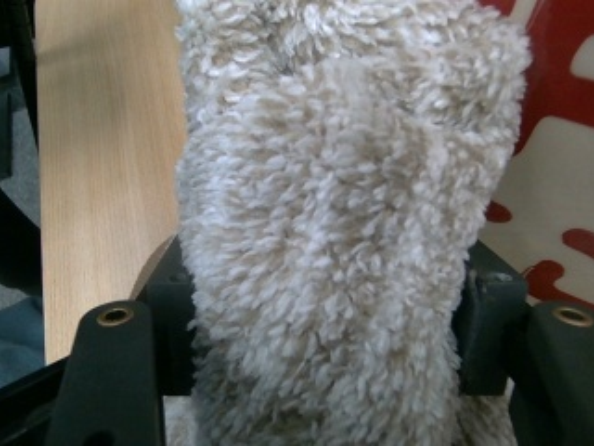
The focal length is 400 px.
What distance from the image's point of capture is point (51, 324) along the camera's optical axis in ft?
0.572

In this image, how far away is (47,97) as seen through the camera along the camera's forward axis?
0.751 feet

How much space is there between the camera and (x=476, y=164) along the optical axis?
0.233 feet

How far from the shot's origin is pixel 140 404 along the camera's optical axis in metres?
0.051

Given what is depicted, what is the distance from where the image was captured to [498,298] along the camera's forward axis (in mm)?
73

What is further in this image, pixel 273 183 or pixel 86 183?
pixel 86 183

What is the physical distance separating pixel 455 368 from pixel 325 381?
27 millimetres

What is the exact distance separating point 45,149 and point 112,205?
0.196 ft

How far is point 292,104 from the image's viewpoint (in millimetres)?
68

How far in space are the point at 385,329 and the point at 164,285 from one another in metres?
0.039

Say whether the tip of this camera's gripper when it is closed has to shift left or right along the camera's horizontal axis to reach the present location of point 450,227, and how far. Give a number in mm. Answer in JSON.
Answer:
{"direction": "right", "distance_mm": 21}

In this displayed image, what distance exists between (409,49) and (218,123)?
3.5 centimetres

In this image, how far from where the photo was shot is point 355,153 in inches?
2.62

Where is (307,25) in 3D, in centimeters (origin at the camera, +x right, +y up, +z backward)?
(0.2, 3.4, -7.0)

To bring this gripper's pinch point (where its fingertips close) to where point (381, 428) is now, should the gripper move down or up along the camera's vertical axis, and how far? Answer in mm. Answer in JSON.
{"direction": "down", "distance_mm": 28}

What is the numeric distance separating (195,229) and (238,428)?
3.5 cm

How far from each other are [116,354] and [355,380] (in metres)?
0.039

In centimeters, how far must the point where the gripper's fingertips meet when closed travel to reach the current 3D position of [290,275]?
4.5

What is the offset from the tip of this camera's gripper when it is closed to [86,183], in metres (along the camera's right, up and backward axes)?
(-0.113, 0.027, -0.089)

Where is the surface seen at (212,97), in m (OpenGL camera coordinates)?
(-0.015, 0.022, -0.071)

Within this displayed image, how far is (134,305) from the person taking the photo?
0.070m

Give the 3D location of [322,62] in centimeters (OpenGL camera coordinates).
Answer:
(0.4, 2.8, -7.0)

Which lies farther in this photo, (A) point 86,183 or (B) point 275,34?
(A) point 86,183

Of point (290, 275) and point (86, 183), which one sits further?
point (86, 183)

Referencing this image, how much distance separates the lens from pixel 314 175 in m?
0.068
